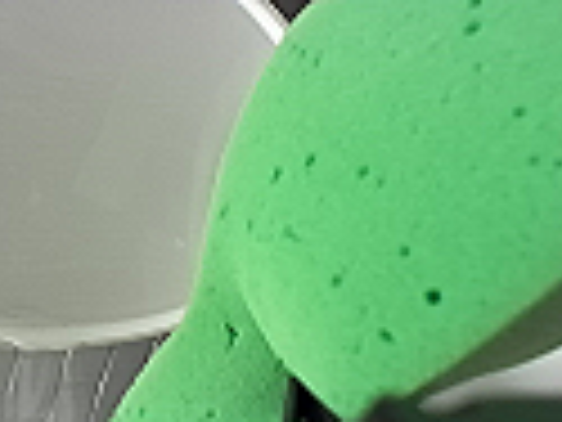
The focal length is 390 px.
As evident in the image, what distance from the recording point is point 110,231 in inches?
14.29

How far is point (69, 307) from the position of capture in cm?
35.0

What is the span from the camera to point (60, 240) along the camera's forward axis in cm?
34.2

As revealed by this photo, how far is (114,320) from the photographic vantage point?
0.368m

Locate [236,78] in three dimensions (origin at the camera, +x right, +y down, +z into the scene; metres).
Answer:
(-0.041, -0.120, 0.356)

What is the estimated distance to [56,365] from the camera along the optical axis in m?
0.707

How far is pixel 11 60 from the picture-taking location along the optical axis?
11.40 inches

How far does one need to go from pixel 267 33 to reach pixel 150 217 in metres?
0.203

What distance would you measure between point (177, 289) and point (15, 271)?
14.4 centimetres

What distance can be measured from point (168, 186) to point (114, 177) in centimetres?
5.0

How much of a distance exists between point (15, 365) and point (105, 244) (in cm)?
48.2

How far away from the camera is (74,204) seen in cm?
34.5

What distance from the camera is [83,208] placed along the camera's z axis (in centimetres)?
34.9

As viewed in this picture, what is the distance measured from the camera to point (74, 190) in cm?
34.3

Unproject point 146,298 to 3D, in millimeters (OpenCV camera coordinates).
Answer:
(-133, 87, 381)

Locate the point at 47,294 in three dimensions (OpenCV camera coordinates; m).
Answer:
(-0.210, 0.075, 0.341)

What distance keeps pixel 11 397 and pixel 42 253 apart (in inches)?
20.73

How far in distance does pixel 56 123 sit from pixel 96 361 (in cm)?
59.5
